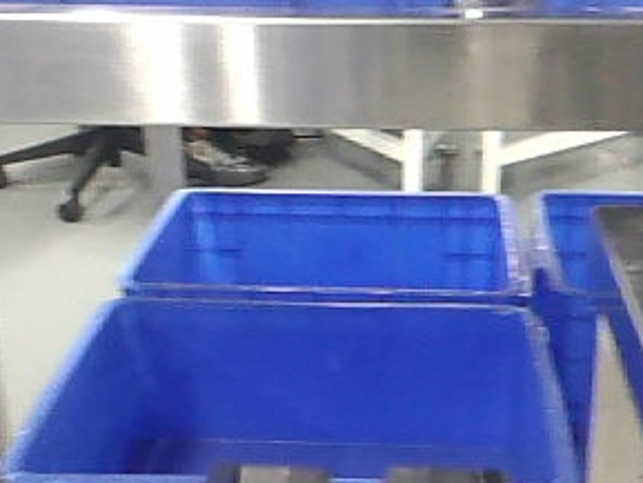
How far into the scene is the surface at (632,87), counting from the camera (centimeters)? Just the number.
59.4
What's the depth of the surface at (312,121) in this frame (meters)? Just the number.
0.618
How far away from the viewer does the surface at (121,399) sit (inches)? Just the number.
41.3
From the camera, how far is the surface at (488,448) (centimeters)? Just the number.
114.2
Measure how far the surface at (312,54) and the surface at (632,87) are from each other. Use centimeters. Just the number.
17.2
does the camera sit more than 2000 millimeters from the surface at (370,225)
No
